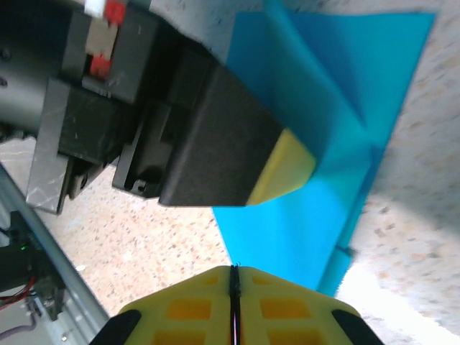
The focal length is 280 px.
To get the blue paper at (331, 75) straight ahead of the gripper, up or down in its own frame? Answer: up
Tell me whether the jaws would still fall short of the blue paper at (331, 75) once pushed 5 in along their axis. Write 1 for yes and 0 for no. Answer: 0
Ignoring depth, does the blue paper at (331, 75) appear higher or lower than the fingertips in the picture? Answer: higher
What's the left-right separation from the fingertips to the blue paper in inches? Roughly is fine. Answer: right by 2 in
